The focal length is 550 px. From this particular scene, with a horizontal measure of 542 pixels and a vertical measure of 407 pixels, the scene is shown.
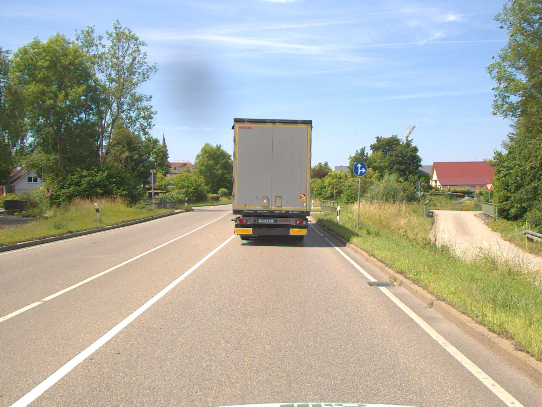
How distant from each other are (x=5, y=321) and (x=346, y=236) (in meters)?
14.4

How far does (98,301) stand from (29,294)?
140 centimetres

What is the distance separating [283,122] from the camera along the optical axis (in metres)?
17.3

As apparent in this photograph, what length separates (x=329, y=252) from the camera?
52.3 ft

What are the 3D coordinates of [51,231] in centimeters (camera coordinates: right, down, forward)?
(-794, 95, 2018)

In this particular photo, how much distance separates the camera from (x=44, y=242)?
1850cm

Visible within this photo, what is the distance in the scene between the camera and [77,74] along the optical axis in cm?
4408

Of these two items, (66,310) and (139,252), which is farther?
(139,252)

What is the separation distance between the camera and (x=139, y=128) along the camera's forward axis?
182ft

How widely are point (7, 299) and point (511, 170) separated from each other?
30706 mm

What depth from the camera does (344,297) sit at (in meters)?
8.61

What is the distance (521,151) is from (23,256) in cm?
3212

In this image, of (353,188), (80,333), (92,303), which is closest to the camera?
(80,333)

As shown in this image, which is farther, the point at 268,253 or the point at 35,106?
the point at 35,106

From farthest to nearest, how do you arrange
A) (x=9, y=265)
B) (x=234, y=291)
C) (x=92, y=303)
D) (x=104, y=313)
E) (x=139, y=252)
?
(x=139, y=252), (x=9, y=265), (x=234, y=291), (x=92, y=303), (x=104, y=313)

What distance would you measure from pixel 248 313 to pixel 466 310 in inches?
111

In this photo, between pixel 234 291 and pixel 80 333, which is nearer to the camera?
pixel 80 333

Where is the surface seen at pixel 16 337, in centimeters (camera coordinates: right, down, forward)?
(-276, 138, 606)

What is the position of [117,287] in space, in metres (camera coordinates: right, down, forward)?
(-2.62, 1.36, 9.47)

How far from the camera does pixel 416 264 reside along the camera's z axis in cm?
1059

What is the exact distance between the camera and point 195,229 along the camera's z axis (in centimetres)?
2588

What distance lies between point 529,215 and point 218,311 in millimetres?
26431

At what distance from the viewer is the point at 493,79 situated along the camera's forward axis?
84.9 ft
